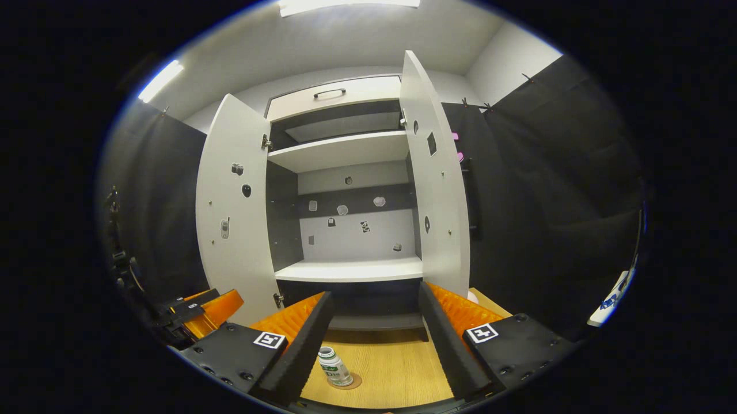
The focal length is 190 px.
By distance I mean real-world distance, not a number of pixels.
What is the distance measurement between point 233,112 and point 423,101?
471 mm

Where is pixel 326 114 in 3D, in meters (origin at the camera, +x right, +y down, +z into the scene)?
(-0.151, -0.395, 0.561)

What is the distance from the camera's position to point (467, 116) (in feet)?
3.187

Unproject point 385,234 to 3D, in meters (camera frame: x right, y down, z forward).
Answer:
(0.071, 0.115, 0.782)

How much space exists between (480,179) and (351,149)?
2.581 ft

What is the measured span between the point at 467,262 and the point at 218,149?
21.80 inches

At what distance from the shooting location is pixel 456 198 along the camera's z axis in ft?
0.758

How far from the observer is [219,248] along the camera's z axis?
0.305 meters

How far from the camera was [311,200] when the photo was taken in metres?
0.816

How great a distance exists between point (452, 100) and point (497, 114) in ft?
2.540

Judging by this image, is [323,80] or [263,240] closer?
[263,240]

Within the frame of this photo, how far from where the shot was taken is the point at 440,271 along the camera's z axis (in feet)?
1.038

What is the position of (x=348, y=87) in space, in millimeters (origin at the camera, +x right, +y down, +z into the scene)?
(-75, -499, 511)

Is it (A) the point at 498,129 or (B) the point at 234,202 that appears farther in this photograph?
(A) the point at 498,129

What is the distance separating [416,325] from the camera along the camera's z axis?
50.9 cm

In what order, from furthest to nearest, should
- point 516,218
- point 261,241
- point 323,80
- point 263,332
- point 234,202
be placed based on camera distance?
point 323,80
point 516,218
point 261,241
point 234,202
point 263,332

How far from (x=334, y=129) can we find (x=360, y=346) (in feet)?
3.224

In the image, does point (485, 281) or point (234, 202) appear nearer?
point (234, 202)

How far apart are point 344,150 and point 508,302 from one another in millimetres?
1380

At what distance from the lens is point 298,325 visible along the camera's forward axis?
89 mm

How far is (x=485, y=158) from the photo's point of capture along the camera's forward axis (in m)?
0.930

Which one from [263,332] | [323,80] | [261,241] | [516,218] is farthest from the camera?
[323,80]

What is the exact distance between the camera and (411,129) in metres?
0.435
